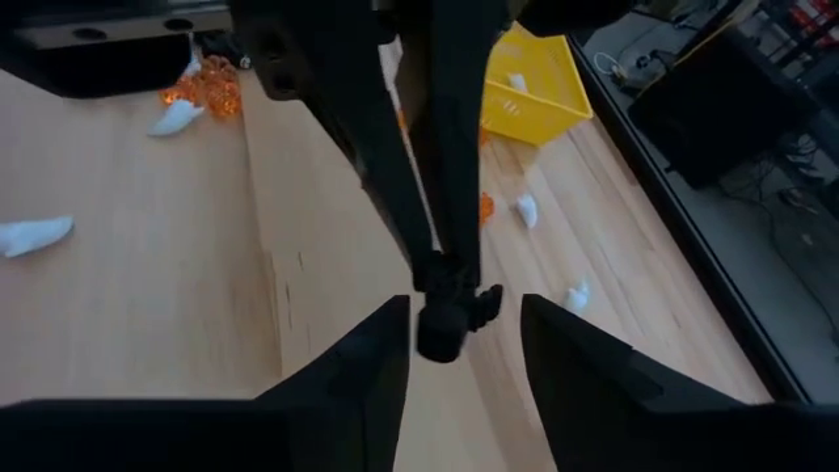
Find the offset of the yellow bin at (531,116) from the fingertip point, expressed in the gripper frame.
8.2 centimetres to the right / 2.5 centimetres up / 28.8 centimetres forward
